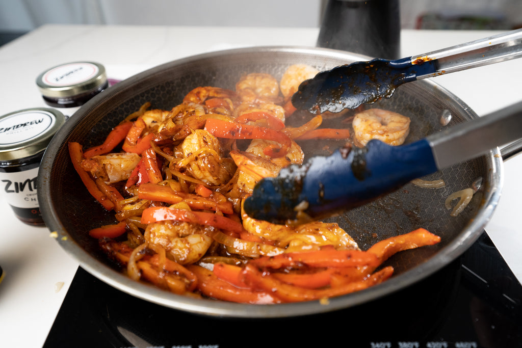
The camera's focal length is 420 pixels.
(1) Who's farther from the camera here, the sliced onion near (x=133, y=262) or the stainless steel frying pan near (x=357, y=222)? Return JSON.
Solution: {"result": "stainless steel frying pan"}
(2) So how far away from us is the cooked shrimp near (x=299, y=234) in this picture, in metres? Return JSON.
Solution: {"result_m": 0.258}
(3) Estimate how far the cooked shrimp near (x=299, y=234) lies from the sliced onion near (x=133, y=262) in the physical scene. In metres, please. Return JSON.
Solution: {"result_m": 0.098}
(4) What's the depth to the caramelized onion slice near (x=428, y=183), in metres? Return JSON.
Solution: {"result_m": 0.309}
